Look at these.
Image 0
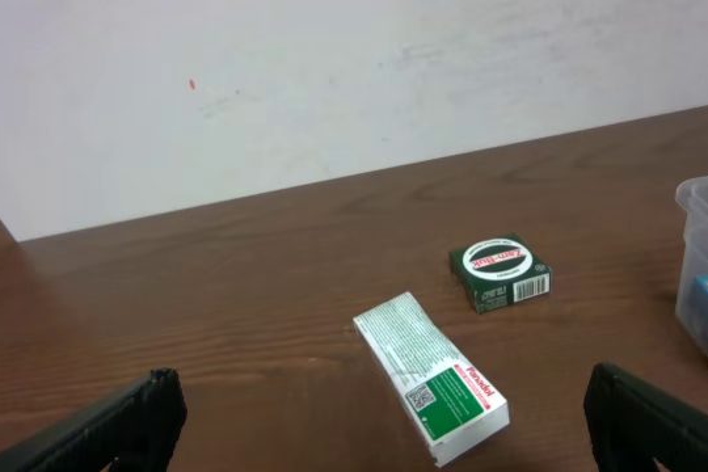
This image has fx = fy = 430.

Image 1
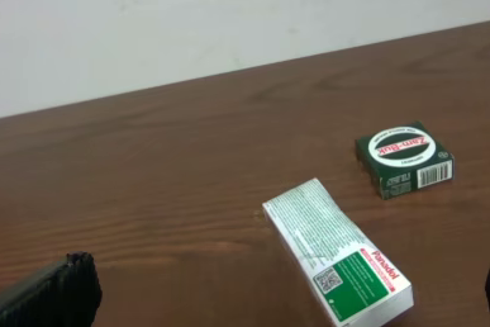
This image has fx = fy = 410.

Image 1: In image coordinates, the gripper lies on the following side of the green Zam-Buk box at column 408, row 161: left.
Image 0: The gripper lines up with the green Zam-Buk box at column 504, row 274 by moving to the right.
